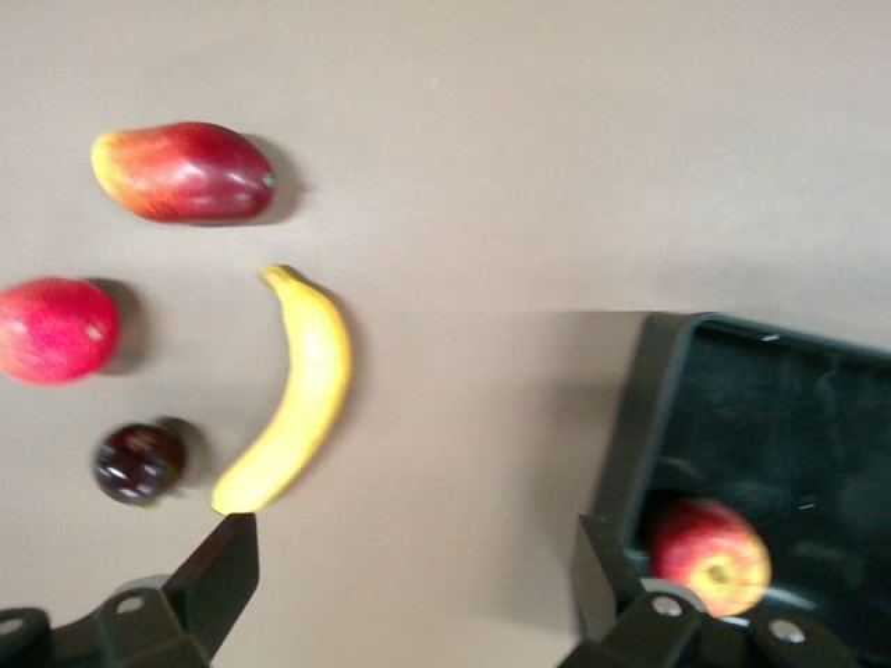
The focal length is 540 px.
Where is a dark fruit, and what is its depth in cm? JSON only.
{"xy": [137, 464], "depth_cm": 37.4}
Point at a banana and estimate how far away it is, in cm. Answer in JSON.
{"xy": [295, 397], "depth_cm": 37.1}
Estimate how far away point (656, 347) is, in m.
0.338
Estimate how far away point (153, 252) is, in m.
0.401
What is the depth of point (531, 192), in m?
0.374
